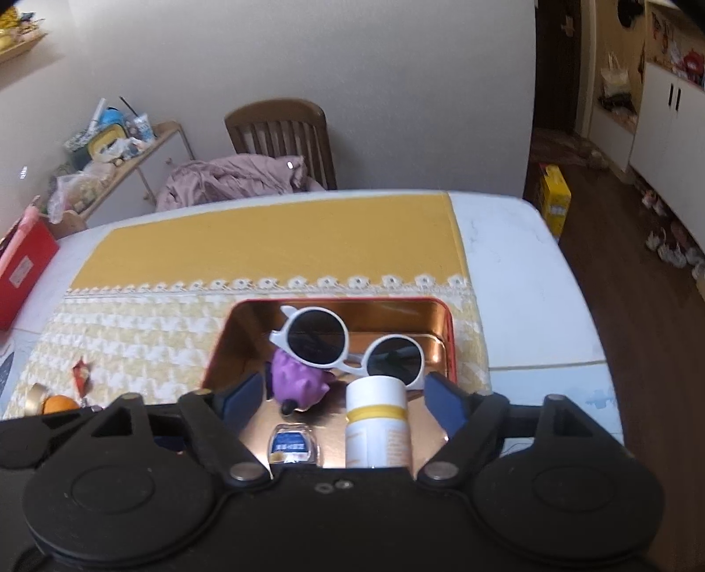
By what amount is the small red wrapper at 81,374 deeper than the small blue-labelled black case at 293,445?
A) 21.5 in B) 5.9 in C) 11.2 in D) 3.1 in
D) 3.1 in
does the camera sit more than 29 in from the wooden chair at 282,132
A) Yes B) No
A) Yes
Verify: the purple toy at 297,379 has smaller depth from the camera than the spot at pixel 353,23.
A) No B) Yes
B) Yes
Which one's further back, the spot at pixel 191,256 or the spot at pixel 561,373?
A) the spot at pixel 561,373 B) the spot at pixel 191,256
B) the spot at pixel 191,256
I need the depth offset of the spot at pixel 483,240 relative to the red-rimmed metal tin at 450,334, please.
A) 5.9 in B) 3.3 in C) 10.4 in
A) 5.9 in
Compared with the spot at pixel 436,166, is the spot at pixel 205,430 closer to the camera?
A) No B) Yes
B) Yes
